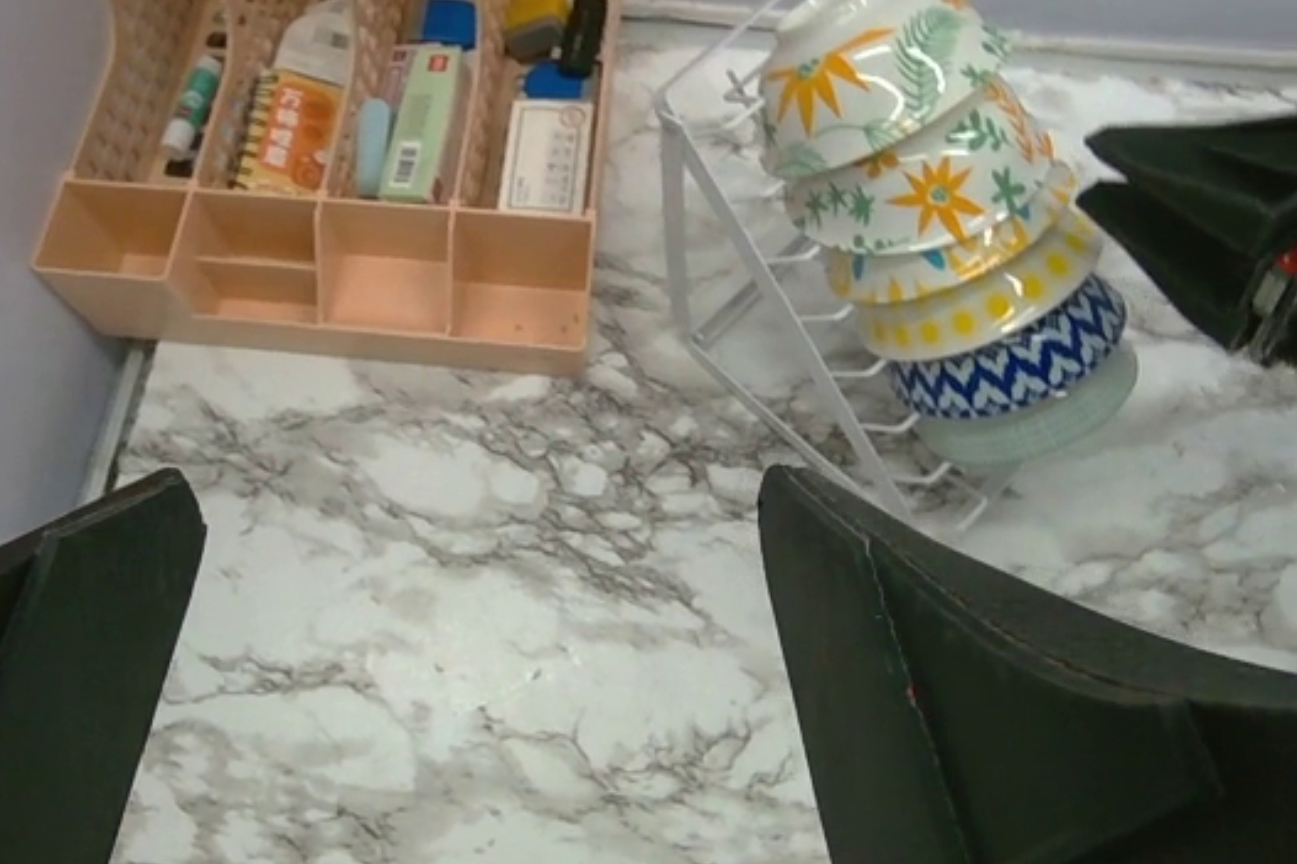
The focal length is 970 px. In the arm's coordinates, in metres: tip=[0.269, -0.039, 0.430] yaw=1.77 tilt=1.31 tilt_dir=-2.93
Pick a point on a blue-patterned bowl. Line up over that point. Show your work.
Blue-patterned bowl: pixel (990, 380)
Where the gripper would land: (548, 725)
Offset right in the image ≈ 0.215 m
Offset up in the image ≈ 0.139 m
Image right, in the arm's axes = (cos(yaw), sin(yaw)) = (cos(1.77), sin(1.77)) = (-0.198, 0.980)
Image up, in the arm's axes = (-sin(yaw), cos(yaw)) = (-0.980, -0.198)
Move = offset right × image right + offset up × image up = 0.215 × (-0.198, 0.980) + 0.139 × (-0.980, -0.198) = (-0.179, 0.183) m
New position = tip + move = (0.269, -0.039) + (-0.179, 0.183) = (0.090, 0.144) m
Length of the move = √((-0.179)² + 0.183²) = 0.256 m
Already lined up (within 0.02 m)? 0.256 ≥ 0.02, so no
